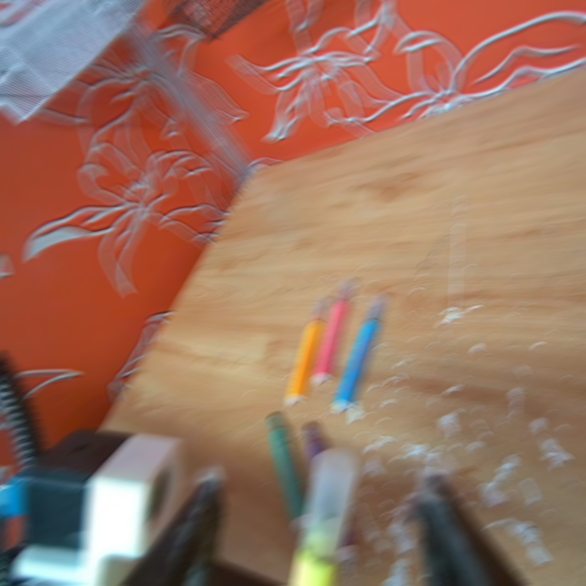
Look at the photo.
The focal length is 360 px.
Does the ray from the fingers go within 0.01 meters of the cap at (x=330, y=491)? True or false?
False.
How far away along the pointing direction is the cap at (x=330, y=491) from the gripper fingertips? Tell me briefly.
Close to 0.022 meters.
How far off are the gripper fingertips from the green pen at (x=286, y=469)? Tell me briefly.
0.300 meters.
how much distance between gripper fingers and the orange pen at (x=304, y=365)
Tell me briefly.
The gap is 0.343 meters.
